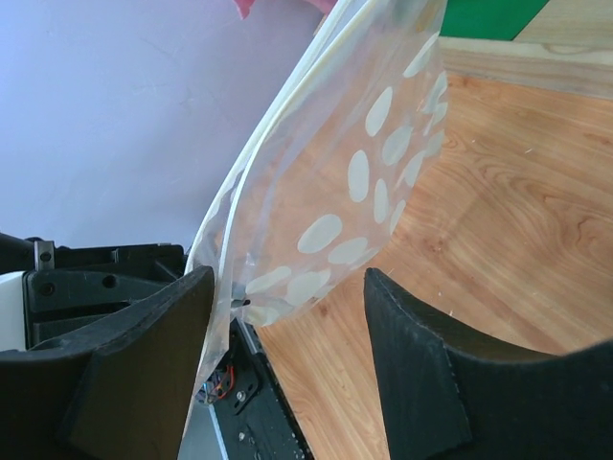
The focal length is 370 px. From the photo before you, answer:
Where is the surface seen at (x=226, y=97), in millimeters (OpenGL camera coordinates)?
(-146, 246, -702)

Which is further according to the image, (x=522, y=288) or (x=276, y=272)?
(x=522, y=288)

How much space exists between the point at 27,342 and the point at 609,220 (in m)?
0.432

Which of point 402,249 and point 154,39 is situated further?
point 154,39

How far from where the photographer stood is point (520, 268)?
348 millimetres

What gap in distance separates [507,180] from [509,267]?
9.6 cm

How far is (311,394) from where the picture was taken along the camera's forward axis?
1.515 ft

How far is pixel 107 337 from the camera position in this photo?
7.8cm

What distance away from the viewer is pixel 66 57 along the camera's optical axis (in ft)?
1.859

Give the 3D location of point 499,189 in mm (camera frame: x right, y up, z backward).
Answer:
(207, 41, -391)

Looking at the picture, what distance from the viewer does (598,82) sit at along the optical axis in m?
0.336

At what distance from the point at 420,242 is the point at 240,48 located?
0.484 metres

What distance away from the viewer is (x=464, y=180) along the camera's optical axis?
0.424 metres

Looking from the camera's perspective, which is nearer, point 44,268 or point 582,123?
point 44,268

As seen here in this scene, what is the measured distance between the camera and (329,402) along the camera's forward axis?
441mm

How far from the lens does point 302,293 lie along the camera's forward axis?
239 millimetres

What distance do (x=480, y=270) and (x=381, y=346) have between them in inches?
11.86

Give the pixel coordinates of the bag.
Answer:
[336,183]
